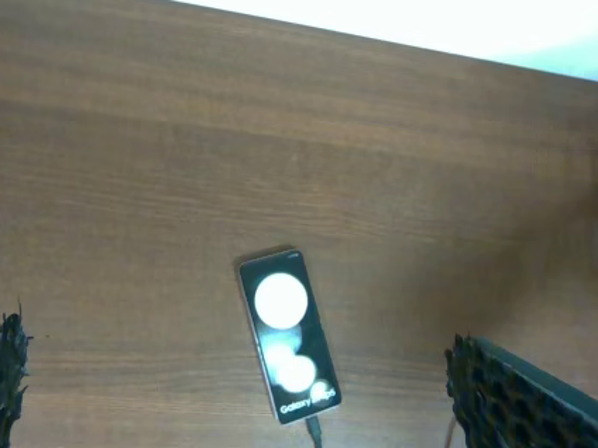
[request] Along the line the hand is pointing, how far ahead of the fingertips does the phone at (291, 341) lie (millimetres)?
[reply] 285 millimetres forward.
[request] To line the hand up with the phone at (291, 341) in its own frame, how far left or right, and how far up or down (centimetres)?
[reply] Move 4.6 centimetres to the right and 26.9 centimetres down.
